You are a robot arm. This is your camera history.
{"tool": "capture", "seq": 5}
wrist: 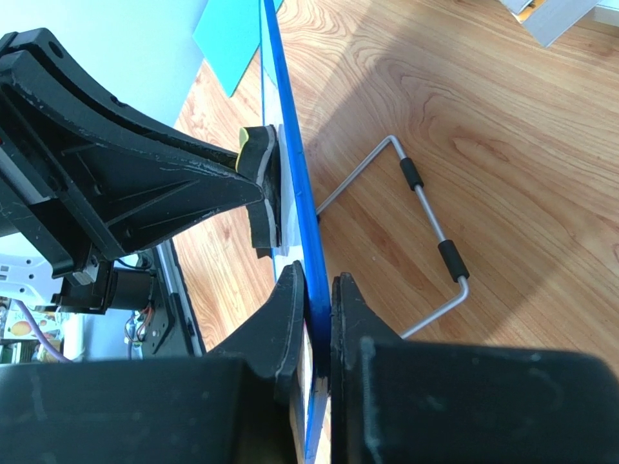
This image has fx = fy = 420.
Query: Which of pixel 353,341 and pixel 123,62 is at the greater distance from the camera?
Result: pixel 123,62
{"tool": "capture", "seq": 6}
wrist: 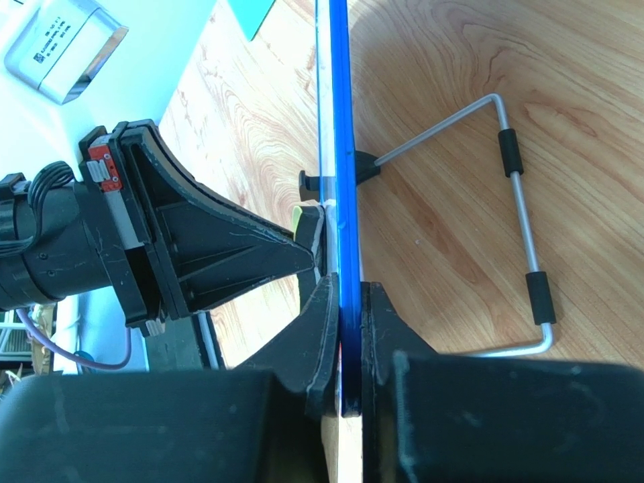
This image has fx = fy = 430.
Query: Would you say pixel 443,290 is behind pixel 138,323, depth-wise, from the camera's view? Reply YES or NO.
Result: YES
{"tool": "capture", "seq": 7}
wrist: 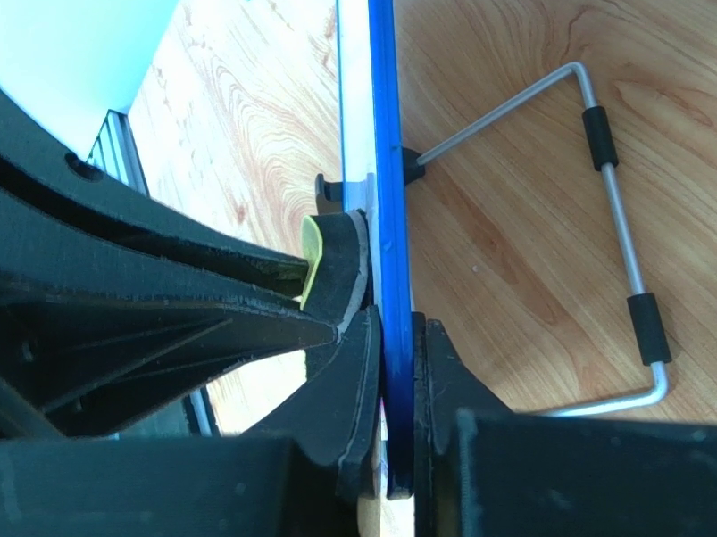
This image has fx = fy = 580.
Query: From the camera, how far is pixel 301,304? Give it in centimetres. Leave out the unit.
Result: 16.7
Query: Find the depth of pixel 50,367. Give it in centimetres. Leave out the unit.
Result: 14.6
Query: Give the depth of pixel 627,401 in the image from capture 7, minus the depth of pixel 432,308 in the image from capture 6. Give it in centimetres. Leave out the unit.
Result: -5.2
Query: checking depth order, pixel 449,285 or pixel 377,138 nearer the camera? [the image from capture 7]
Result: pixel 377,138
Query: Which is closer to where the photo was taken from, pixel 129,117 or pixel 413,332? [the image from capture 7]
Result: pixel 413,332
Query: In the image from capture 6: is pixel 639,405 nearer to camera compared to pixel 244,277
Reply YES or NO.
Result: YES
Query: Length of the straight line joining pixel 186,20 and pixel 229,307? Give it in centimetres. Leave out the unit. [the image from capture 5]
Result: 51.8
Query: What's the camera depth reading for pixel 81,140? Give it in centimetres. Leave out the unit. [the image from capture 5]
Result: 17.9
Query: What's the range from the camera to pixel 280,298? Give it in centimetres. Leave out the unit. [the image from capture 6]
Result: 39.7
